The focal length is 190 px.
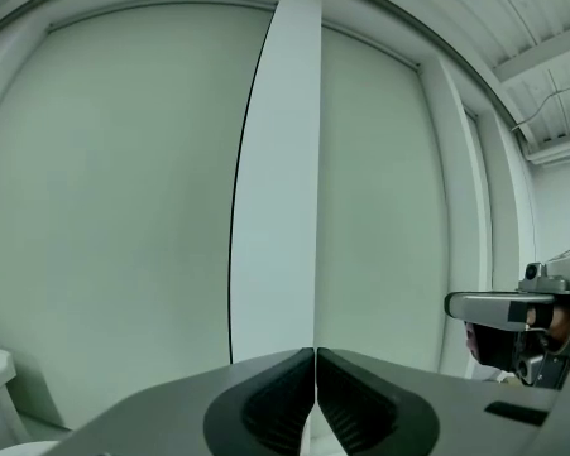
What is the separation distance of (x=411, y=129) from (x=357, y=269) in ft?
2.625

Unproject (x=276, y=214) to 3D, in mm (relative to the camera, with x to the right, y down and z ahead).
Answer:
(-21, -33, 457)

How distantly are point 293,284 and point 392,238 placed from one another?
496mm

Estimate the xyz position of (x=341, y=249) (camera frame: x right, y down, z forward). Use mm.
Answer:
(197, 73, 638)

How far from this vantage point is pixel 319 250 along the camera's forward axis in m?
0.619

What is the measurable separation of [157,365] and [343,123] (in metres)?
1.085

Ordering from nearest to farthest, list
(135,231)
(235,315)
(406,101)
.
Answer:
(235,315) < (135,231) < (406,101)

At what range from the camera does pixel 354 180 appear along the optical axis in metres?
0.689

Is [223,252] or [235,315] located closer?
[235,315]

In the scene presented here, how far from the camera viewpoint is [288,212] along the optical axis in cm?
46.5

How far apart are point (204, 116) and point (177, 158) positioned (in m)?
0.171

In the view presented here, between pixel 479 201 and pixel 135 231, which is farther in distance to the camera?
pixel 479 201

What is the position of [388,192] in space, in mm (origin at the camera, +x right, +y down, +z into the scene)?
(424, -156, 721)

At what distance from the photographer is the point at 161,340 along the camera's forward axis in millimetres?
475

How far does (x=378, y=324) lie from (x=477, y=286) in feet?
1.769

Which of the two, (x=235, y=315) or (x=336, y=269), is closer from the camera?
(x=235, y=315)

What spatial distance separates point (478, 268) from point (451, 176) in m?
0.490

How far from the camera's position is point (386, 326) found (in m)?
0.642

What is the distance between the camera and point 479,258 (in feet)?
1.998

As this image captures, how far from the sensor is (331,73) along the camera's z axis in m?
0.745

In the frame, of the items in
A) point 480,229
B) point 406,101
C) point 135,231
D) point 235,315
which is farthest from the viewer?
point 406,101

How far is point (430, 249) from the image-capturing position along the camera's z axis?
0.747 meters

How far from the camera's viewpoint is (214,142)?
593mm
